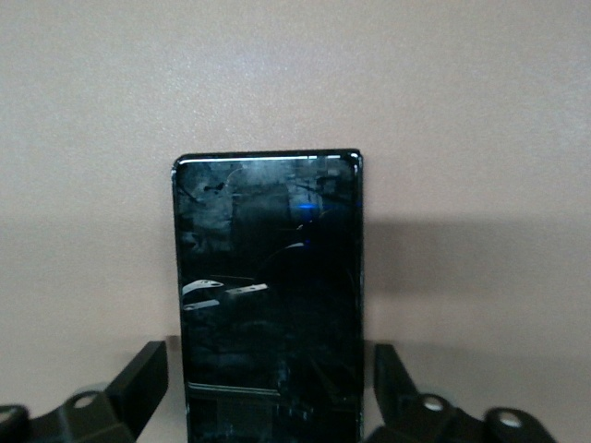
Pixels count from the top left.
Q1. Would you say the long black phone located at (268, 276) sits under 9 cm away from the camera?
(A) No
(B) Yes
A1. A

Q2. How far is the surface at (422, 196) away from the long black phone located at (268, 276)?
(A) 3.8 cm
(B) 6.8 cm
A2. B

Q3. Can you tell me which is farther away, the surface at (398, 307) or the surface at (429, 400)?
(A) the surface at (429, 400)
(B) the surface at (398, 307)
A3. B

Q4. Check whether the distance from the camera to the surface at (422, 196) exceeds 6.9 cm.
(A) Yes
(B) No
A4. A

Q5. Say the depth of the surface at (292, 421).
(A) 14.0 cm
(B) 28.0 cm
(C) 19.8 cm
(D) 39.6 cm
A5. A

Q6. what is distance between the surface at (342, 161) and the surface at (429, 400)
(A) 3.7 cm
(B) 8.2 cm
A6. B

